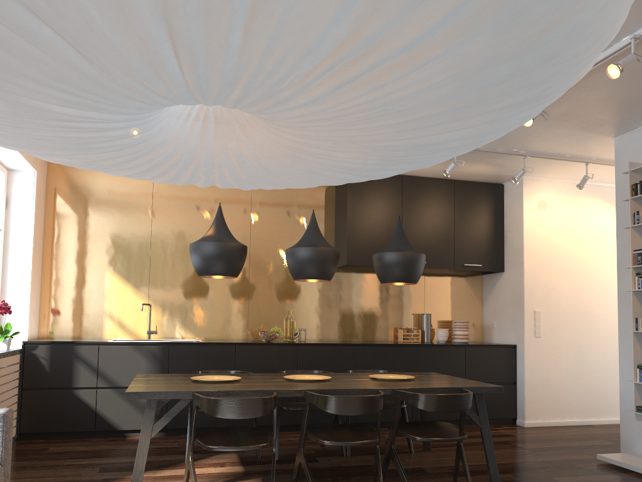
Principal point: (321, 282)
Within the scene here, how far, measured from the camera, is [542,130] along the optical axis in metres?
4.80

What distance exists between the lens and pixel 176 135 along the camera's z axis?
1.14m

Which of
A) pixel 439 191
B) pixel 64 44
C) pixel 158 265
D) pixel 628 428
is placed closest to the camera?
pixel 64 44

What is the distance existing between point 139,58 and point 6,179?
207 inches

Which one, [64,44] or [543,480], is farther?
[543,480]

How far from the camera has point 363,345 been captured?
5813 mm

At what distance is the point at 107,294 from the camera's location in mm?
5839

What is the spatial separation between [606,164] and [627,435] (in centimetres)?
268

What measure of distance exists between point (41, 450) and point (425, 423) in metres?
3.17

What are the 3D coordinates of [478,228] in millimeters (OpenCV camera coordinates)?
(1845, -638, 6486)

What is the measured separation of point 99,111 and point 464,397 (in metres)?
3.03

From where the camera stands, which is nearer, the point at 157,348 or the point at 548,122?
the point at 548,122

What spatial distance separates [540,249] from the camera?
20.5 ft

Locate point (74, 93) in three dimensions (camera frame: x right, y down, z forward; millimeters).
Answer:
(-378, -289, 849)

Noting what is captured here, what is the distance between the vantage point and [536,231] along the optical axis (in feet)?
20.5

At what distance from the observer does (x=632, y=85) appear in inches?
152

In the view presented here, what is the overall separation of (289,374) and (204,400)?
140 cm

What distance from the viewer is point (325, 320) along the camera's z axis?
6.43 metres

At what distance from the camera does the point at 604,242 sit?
6.48 meters

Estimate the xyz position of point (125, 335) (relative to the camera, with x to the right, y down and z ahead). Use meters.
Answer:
(-2.06, 0.56, 5.86)

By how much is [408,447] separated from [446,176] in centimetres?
255

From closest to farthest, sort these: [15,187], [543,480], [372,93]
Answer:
[372,93] < [543,480] < [15,187]
